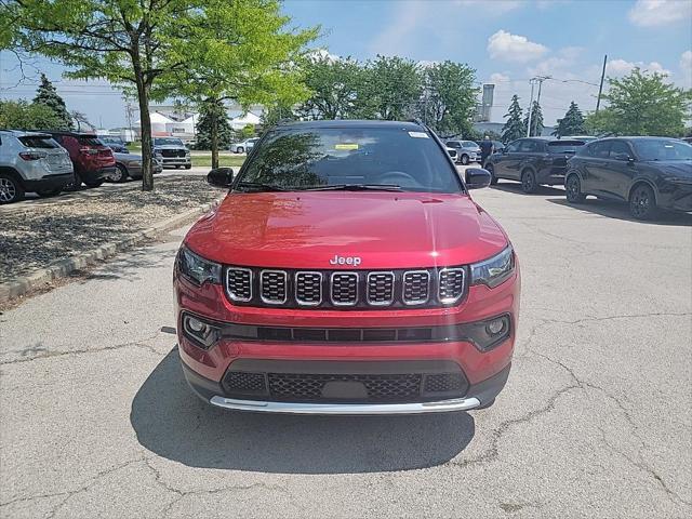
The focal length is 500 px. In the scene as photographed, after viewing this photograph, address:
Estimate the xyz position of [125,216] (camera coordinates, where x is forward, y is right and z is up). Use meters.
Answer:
(9.56, -4.19, 0.81)

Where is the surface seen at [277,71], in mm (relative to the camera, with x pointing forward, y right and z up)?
(12922, -1767, 4828)

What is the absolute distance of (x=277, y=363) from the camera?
238 cm

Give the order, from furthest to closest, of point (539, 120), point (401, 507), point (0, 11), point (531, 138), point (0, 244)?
point (539, 120)
point (531, 138)
point (0, 11)
point (0, 244)
point (401, 507)

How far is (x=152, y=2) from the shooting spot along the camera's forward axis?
10.2 meters

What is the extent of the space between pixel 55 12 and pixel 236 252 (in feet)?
28.7

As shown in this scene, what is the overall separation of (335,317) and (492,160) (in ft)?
58.3

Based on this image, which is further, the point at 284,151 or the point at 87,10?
the point at 87,10

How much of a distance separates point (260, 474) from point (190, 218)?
8.59m

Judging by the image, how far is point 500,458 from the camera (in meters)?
2.69

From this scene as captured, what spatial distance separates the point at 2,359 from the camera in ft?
12.3

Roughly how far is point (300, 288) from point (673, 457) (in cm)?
222

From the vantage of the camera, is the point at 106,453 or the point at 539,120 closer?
the point at 106,453

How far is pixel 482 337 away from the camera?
8.14 feet

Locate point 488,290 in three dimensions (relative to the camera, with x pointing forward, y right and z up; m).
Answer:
(2.51, 0.71, -0.15)

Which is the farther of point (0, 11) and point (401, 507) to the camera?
point (0, 11)

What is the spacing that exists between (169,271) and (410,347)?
15.0 feet

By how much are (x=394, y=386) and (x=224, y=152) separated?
186 ft

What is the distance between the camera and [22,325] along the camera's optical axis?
4387 mm

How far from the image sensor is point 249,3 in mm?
10781

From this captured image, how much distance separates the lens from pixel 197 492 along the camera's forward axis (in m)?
2.42

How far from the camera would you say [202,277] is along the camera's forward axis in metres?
2.54

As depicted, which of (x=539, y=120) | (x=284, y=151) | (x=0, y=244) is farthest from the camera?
(x=539, y=120)
